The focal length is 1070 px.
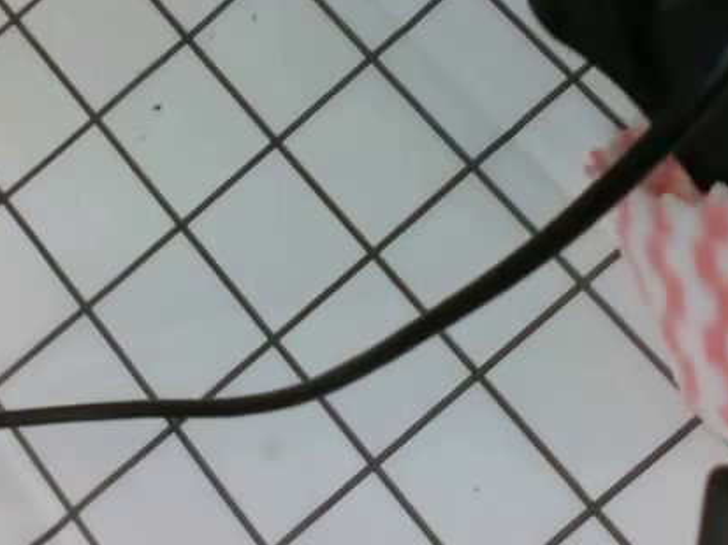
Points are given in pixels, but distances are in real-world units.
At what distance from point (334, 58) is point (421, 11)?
3.0cm

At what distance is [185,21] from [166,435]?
0.133 meters

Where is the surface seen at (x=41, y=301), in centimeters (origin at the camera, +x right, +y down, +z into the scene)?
(-10.2, 0.9, 33.6)

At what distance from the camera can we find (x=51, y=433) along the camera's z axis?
32.7 cm

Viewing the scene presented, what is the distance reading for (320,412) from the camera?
31.4 centimetres

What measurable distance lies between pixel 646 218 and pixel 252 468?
0.435 feet

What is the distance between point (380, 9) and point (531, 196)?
77mm

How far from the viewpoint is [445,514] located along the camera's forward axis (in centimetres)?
30.2

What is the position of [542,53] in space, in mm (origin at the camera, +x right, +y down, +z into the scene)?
(54, -66, 325)

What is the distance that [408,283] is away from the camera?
318 millimetres

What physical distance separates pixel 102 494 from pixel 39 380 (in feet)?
0.136

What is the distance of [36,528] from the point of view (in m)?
0.322

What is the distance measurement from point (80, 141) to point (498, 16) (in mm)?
139

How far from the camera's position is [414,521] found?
0.303 meters

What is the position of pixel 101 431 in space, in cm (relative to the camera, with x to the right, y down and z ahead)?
(-8.0, 4.8, 32.4)

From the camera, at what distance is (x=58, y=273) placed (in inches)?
13.24

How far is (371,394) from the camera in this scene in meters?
0.313

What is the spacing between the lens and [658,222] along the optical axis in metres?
0.288
